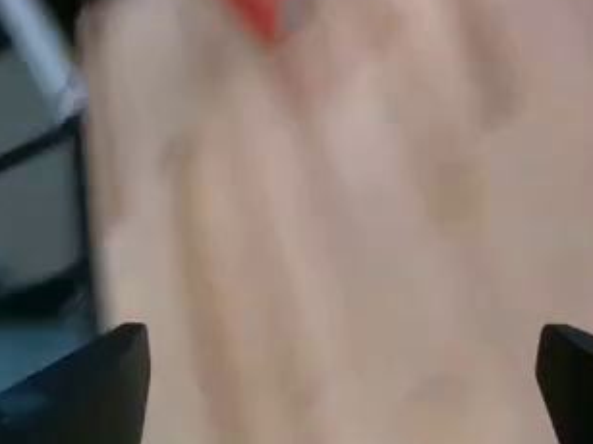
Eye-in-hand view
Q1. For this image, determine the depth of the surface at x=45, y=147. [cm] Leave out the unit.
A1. 53.2

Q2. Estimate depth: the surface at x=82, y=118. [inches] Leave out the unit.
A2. 20.8

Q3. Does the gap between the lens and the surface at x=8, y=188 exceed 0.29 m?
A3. Yes.

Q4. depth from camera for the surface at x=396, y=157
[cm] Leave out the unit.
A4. 40.3

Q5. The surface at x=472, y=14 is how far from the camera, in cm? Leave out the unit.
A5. 42.0

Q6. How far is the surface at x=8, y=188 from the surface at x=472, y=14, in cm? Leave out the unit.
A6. 39.2

